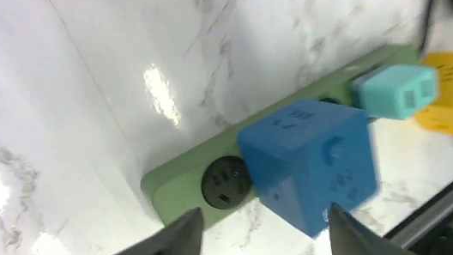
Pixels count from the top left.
[request] If a tool must reach the teal USB block at pixel (395, 91) from the side not facing the green power strip, is that left or right, from the camera's view?
[reply] right
[request] If one person said the green power strip is left of the teal USB block at pixel (395, 91) and another said the teal USB block at pixel (395, 91) is left of the green power strip, which claim would be right, the first claim or the second claim?
[reply] the first claim
